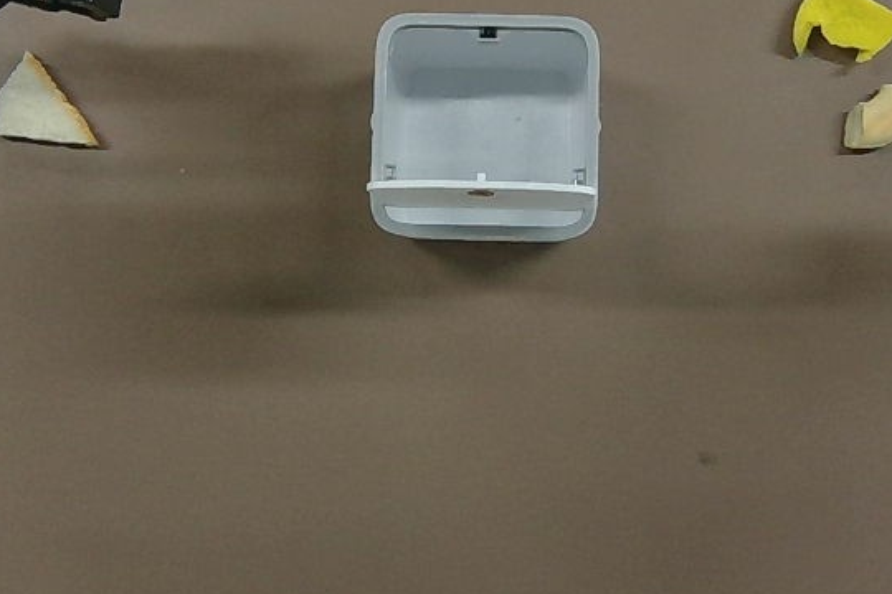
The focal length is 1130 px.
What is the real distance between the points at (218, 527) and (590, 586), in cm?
27.9
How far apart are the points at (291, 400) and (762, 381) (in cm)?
35.6
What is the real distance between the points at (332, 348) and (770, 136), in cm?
37.6
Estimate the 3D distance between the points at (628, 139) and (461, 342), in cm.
20.3
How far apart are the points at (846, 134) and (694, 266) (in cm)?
15.7
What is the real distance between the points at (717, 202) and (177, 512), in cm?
47.0
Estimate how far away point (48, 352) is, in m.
0.850
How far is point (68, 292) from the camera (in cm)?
85.8
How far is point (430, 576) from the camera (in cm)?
83.3
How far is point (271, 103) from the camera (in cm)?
88.4
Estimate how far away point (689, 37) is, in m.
0.893
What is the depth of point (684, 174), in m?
0.881
